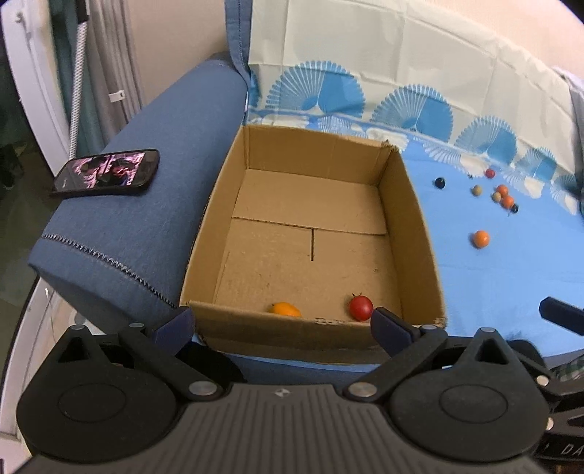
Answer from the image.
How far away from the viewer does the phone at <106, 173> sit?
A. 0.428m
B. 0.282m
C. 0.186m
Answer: B.
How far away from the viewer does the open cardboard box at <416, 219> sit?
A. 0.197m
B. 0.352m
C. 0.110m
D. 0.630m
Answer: B.
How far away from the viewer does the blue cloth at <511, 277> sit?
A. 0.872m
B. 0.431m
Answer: B.
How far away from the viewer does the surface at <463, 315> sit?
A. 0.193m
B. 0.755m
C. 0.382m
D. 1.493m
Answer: C.
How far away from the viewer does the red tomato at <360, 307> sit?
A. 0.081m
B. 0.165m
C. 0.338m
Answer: C.
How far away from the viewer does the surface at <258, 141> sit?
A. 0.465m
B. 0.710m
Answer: A.
